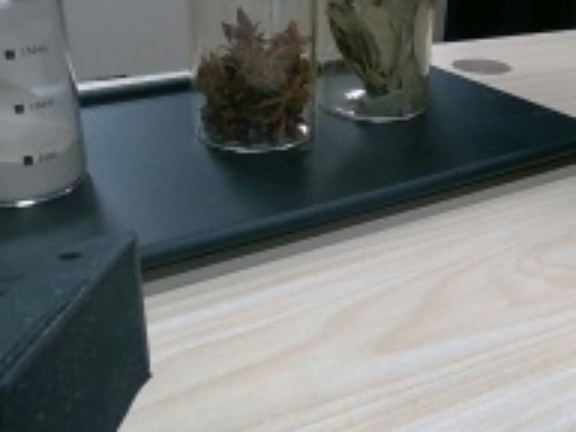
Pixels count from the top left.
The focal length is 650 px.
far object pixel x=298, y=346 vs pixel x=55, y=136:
pixel x=55, y=136
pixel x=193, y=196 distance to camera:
28.7 cm
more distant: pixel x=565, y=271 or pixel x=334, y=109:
pixel x=334, y=109
